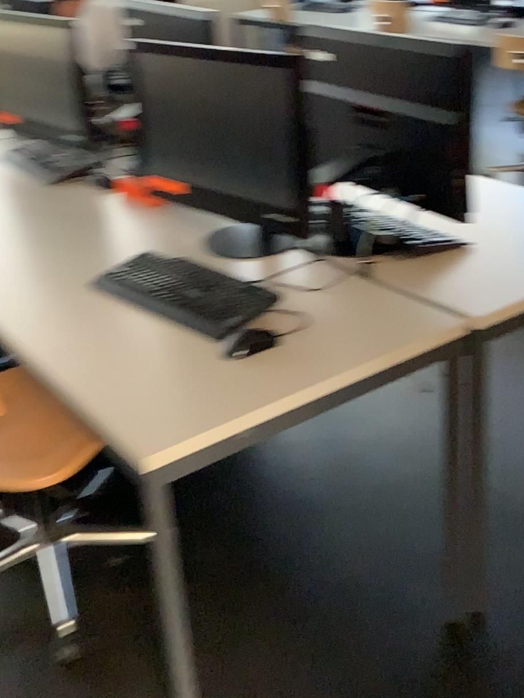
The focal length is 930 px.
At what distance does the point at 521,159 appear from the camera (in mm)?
4757

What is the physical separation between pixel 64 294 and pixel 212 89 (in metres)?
0.54

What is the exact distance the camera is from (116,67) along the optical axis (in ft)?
7.28

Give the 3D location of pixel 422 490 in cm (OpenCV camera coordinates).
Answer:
(43, 38, 252)

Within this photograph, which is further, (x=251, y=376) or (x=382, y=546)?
(x=382, y=546)

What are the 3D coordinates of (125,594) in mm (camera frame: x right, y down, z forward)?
(-325, 583, 2279)

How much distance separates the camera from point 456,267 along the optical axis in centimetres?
200

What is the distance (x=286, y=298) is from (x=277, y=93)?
0.42 m

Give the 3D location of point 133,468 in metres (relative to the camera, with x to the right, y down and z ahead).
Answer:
(-0.20, 0.18, 1.46)

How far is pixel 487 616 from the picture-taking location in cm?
209

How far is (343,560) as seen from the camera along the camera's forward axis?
7.50 ft

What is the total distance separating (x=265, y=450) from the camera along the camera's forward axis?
8.86 ft

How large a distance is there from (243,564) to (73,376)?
2.75 ft

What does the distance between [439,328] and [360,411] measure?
1059 millimetres

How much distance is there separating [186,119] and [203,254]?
322mm

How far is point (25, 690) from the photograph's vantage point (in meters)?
2.00

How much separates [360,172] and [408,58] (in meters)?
0.28

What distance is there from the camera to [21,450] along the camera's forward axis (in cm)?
209

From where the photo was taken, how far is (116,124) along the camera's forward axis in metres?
2.21
